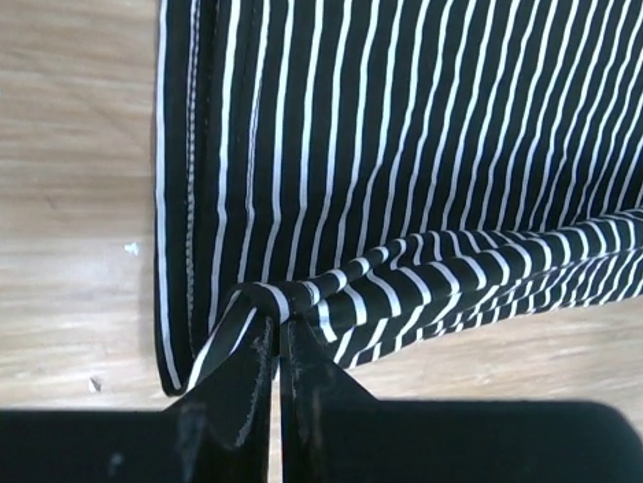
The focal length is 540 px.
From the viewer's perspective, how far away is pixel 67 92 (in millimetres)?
145

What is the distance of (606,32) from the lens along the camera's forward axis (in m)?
0.222

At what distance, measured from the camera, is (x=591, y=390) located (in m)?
0.343

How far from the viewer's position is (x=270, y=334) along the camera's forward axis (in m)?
0.119

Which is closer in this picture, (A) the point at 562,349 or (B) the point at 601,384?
(A) the point at 562,349

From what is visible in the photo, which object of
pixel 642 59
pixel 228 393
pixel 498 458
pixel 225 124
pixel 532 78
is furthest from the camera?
pixel 642 59

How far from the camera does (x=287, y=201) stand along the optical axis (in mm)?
188

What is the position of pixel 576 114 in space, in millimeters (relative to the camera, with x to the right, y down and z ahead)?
(107, -54, 233)

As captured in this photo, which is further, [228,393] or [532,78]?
[532,78]

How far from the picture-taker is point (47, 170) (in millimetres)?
151

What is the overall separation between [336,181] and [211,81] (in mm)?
57

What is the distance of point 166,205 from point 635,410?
0.362m

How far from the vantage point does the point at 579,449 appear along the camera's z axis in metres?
0.033

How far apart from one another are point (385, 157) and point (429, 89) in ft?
0.093

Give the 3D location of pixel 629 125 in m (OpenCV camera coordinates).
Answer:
(0.139, -0.052, 0.250)

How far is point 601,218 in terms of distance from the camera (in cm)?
24.9

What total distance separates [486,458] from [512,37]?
0.662 feet

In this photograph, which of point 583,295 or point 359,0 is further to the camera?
point 583,295

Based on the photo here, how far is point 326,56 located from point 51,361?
136 millimetres

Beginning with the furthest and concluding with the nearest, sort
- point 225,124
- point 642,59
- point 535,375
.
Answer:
point 535,375, point 642,59, point 225,124

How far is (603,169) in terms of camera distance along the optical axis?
255 mm

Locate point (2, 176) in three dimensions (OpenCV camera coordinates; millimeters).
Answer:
(-90, -18, 146)

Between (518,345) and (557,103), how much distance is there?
0.416 feet
